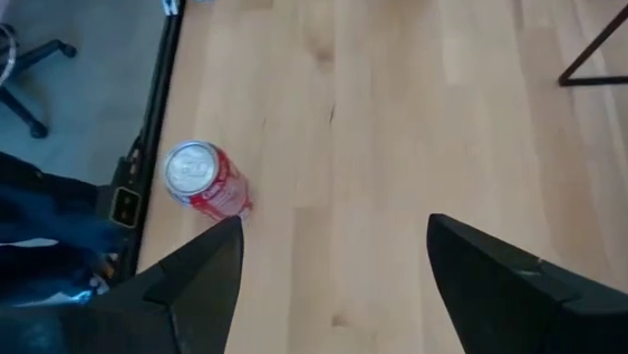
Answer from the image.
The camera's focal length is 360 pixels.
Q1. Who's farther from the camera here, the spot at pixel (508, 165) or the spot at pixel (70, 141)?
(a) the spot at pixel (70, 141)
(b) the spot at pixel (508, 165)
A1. (a) the spot at pixel (70, 141)

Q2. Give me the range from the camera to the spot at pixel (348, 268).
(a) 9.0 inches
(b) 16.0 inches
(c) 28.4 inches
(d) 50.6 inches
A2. (b) 16.0 inches

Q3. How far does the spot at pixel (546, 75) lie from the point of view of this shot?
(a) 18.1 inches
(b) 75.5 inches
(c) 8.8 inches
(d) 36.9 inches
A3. (a) 18.1 inches

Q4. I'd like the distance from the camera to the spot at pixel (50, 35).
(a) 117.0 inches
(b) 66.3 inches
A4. (b) 66.3 inches

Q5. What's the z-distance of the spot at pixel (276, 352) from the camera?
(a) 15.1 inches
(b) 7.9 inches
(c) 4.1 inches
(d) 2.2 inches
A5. (a) 15.1 inches

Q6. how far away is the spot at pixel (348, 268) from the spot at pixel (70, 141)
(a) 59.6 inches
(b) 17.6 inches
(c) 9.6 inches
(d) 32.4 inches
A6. (a) 59.6 inches

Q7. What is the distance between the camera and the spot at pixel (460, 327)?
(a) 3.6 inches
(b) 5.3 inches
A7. (a) 3.6 inches

